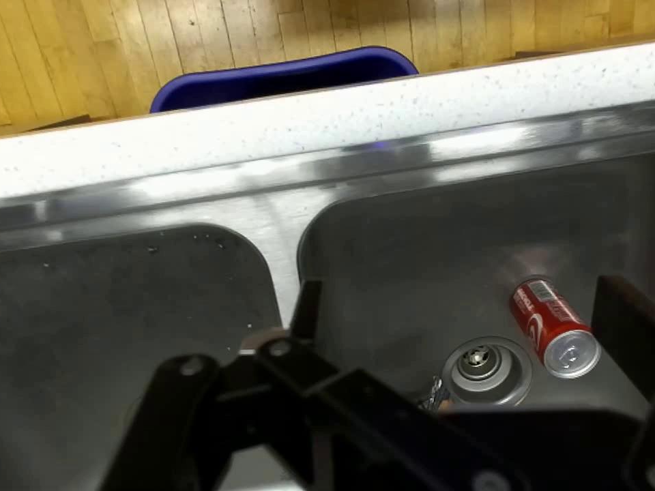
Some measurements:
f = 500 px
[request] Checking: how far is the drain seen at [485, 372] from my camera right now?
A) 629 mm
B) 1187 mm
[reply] A)
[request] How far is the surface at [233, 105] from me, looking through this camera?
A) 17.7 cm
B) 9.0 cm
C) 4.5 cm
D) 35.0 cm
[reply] D)
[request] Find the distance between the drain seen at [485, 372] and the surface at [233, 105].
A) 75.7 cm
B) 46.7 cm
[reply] B)
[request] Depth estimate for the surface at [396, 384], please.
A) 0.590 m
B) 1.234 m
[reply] A)
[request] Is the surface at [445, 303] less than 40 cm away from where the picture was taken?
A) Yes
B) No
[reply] B)
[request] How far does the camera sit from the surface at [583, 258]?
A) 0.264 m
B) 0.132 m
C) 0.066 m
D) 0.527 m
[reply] D)
